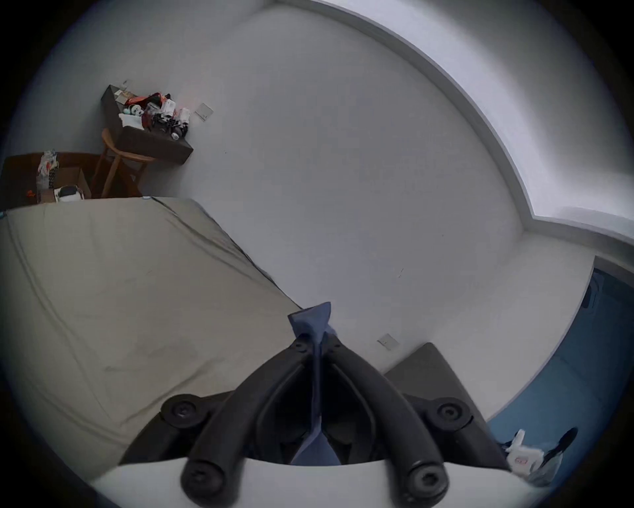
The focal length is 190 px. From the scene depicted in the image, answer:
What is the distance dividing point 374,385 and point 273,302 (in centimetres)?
102.0

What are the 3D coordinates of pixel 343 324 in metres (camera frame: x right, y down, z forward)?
(0.179, 0.481, 1.236)

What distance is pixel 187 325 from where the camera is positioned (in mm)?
493

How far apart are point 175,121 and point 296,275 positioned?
4.450 ft

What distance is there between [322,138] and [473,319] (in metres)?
1.639

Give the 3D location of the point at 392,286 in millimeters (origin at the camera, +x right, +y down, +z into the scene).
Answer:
(489, 208, 1156)

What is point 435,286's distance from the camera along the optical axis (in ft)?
3.745

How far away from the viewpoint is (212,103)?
3.021ft

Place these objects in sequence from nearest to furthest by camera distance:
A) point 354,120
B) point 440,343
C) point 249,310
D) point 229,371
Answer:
point 229,371 < point 249,310 < point 354,120 < point 440,343

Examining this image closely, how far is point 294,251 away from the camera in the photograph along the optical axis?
44.82 inches

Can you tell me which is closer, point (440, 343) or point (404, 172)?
point (404, 172)

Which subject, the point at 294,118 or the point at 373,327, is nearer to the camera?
the point at 294,118

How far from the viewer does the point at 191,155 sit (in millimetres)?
1018

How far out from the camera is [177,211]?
0.837 m

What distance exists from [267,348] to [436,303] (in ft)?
3.839

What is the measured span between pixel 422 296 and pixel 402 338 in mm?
361

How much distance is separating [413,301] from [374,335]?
36.9cm

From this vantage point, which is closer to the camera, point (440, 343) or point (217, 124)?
point (217, 124)

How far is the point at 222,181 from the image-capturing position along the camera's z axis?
1060 millimetres

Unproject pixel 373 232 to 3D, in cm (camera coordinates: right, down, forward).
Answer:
(33.9, -13.0, 108.8)

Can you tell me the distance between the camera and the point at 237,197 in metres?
1.081

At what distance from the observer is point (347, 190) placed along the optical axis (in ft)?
3.419

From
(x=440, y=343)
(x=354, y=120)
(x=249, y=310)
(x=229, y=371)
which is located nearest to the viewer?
(x=229, y=371)
